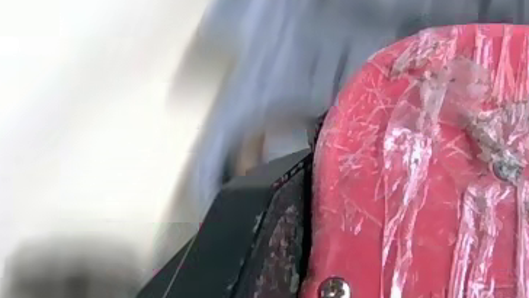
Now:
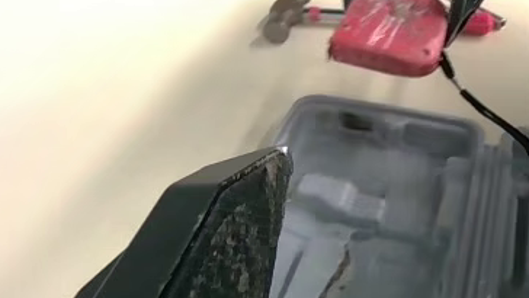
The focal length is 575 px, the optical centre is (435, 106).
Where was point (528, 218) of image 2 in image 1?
out of view
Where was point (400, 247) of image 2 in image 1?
hidden
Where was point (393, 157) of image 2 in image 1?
out of view
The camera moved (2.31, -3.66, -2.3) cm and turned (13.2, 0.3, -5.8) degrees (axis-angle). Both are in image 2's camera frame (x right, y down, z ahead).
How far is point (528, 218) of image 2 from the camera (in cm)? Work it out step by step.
Same point in image 1: out of view, so can't triangulate
Depth ≈ 28.6 cm
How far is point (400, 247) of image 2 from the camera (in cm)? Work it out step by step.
Same point in image 1: hidden, so can't triangulate
Depth ≈ 27.6 cm
